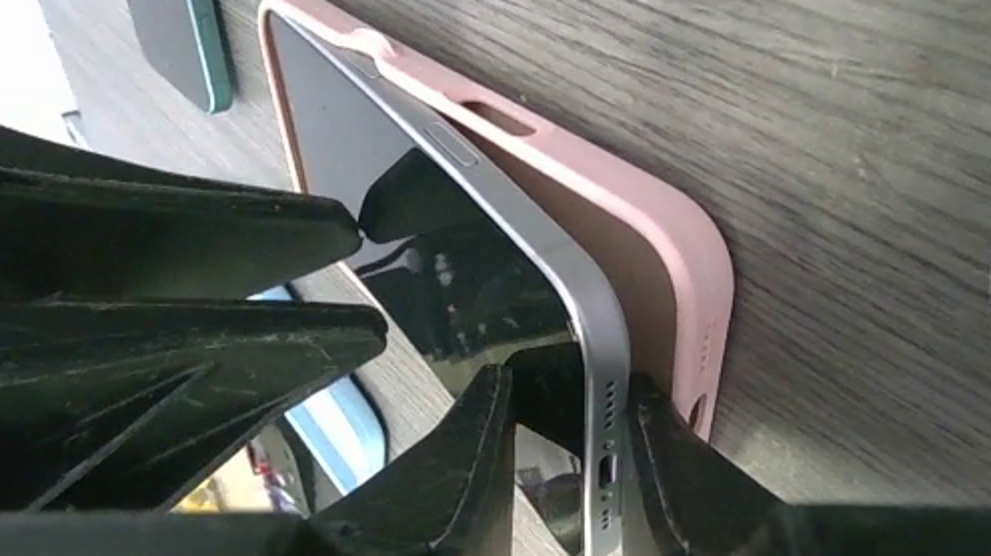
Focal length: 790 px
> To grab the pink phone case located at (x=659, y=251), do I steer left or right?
Right
